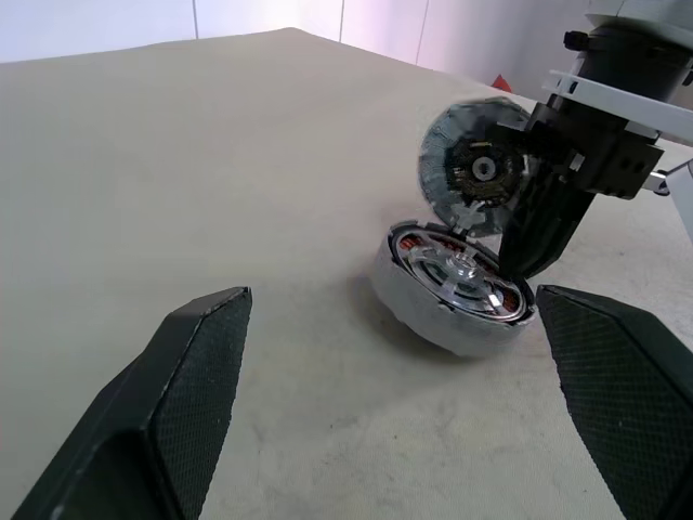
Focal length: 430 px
- camera-to-point at (358, 407) distance (cm): 20.3
- the point at (221, 358) camera depth (cm): 8.2
- the point at (489, 458) distance from lens (cm): 19.1
- measured distance the point at (466, 369) to the point at (614, 462) (cm): 15.9
- the point at (165, 499) distance from lens (cm): 6.2
- Euclidean distance the point at (489, 458) to the point at (502, 161) (cm): 15.3
- far object the point at (614, 462) vs the point at (502, 161): point at (502, 161)
